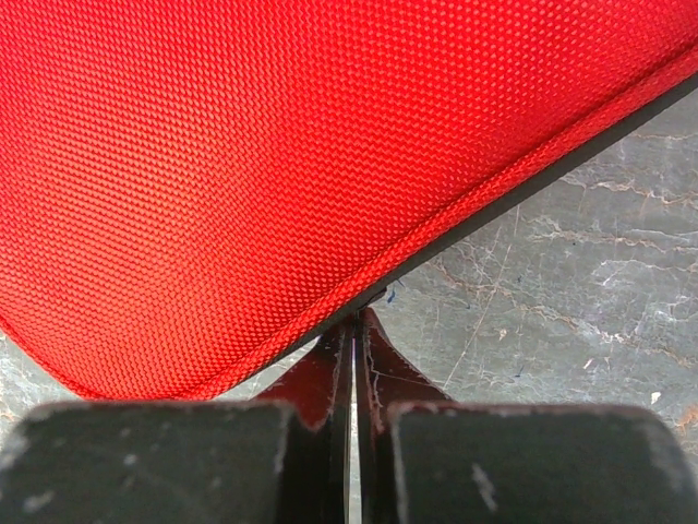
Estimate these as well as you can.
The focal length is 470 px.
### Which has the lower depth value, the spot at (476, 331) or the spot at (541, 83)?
the spot at (541, 83)

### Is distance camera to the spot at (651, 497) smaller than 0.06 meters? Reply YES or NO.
YES

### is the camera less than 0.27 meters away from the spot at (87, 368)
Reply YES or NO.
YES

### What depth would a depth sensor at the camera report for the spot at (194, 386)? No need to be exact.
0.11 meters

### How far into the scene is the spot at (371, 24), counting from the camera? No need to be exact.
0.09 meters

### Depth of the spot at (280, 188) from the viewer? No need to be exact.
0.10 meters

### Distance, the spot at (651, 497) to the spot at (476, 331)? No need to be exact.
0.18 meters

